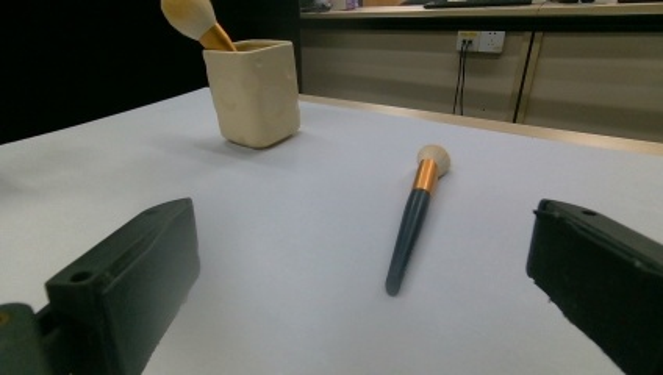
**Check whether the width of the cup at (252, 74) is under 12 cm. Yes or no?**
Yes.

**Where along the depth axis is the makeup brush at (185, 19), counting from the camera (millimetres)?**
341 mm.

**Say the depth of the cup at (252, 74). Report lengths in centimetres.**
34.8 cm.

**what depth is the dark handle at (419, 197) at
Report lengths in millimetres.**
259 mm.

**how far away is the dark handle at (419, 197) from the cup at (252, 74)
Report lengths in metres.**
0.213 m.

